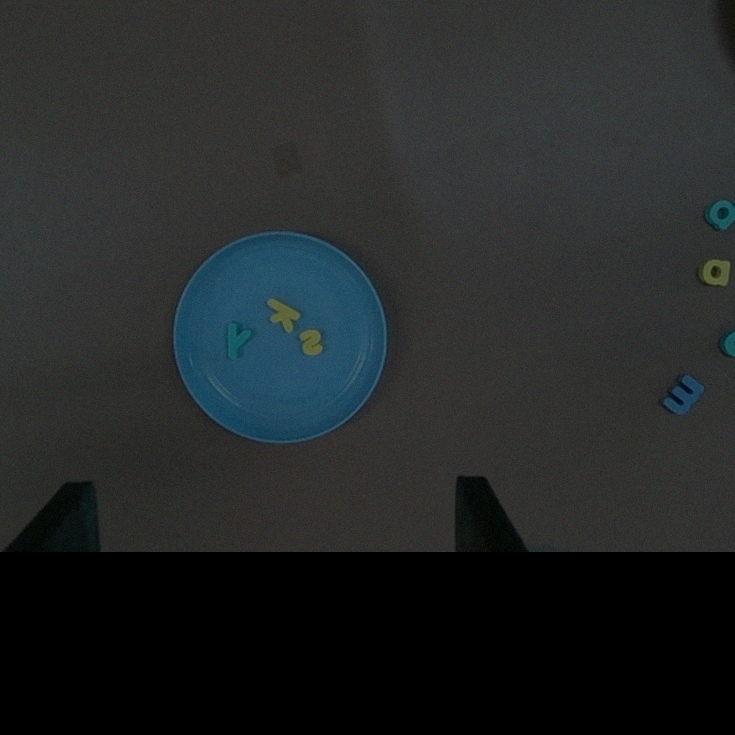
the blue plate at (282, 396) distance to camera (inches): 22.9
